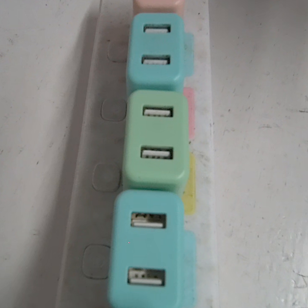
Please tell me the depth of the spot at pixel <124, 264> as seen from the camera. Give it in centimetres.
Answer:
8.2 cm
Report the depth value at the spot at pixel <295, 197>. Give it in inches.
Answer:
7.4 in
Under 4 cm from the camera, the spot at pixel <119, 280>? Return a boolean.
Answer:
false
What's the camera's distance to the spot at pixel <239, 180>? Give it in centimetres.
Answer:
19.0 cm
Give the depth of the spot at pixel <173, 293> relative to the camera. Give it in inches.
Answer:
3.1 in
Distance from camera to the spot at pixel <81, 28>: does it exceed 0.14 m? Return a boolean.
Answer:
true
